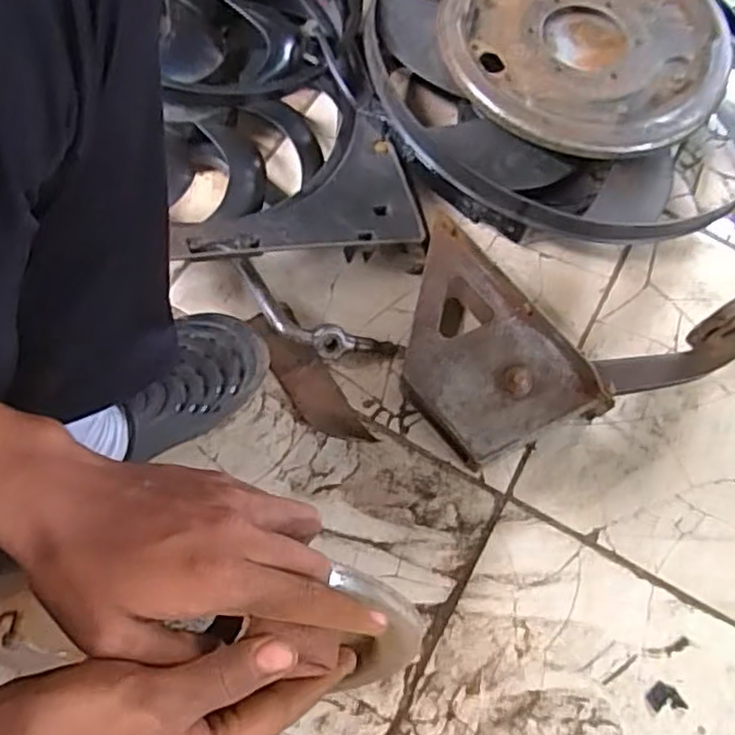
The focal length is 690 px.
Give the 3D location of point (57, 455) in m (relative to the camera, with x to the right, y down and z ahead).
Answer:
(-0.141, 0.040, 0.312)

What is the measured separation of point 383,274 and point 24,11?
471mm

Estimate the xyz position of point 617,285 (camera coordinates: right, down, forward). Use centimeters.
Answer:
(27.0, -8.8, 74.5)

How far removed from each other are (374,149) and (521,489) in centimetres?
38.3

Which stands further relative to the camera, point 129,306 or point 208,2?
point 208,2

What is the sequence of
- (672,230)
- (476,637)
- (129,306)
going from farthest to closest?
(672,230) → (476,637) → (129,306)

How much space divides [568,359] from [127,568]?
45.2cm

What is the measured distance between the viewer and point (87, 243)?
0.410 m

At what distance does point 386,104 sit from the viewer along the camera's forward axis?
0.707m

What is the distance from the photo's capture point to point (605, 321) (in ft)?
2.395

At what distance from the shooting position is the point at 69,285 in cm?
42.0

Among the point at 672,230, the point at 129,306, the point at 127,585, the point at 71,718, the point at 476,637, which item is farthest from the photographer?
the point at 672,230

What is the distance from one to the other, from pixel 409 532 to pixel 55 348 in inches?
13.92

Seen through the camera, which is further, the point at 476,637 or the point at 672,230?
the point at 672,230

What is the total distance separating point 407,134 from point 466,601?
455 millimetres

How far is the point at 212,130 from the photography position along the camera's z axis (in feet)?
2.358

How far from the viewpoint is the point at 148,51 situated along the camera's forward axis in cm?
36.7

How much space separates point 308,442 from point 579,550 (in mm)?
281

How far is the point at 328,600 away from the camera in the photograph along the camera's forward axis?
1.049 feet

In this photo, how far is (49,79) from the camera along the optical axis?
1.024 ft

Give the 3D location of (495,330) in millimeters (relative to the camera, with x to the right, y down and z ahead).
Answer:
(119, -33, 641)

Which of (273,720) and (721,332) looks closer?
(273,720)

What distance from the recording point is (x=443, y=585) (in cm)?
62.4
